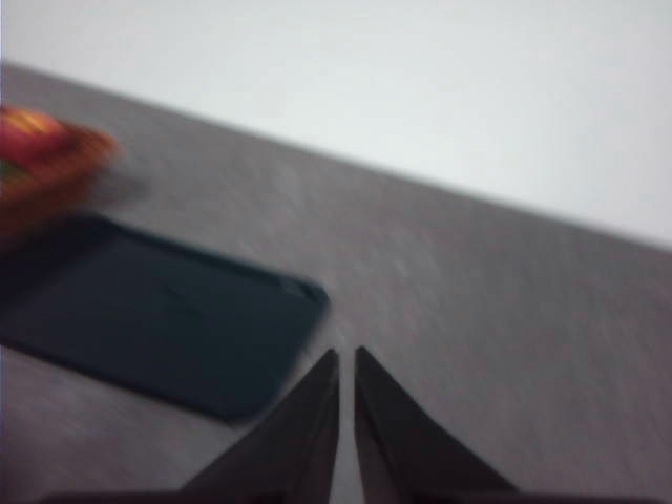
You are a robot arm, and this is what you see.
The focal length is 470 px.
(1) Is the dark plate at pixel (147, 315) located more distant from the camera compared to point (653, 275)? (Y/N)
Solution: N
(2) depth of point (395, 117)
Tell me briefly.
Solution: It's roughly 70 centimetres from the lens.
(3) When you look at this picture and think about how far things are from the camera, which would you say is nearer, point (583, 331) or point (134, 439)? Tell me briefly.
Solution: Should be point (134, 439).
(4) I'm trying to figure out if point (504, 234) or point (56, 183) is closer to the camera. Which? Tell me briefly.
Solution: Point (56, 183) is closest.
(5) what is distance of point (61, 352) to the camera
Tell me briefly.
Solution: It's 32 centimetres away.
